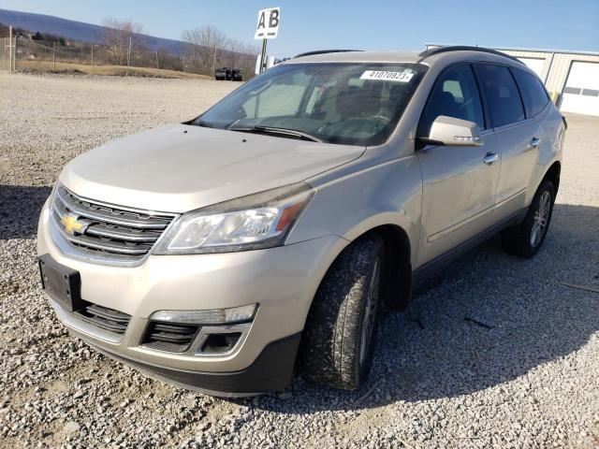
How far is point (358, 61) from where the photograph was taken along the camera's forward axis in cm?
346

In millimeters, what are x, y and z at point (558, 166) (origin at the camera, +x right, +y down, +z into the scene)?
(2578, -583, 5012)

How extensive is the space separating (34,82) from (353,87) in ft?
77.6

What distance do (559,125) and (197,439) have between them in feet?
14.6

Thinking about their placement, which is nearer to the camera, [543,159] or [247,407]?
[247,407]

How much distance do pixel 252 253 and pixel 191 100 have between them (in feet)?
63.4

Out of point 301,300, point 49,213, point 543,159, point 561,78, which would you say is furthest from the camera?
point 561,78

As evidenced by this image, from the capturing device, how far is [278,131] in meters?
3.03

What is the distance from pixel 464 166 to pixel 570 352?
1359mm

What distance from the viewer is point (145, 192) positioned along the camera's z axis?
7.15ft

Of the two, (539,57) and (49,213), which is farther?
(539,57)

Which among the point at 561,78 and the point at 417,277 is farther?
the point at 561,78

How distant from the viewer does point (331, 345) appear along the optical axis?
7.69 ft

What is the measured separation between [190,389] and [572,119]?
2858cm

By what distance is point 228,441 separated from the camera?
222cm

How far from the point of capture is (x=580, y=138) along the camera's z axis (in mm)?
17781

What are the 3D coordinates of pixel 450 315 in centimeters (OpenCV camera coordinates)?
(107, 64, 355)

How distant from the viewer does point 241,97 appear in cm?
375

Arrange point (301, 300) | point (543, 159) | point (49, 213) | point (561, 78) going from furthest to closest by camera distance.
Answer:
point (561, 78) → point (543, 159) → point (49, 213) → point (301, 300)

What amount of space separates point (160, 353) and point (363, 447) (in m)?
0.99

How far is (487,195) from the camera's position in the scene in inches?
143

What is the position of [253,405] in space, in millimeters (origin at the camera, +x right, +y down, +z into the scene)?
(-227, 887, 2465)

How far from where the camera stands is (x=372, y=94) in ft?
10.3
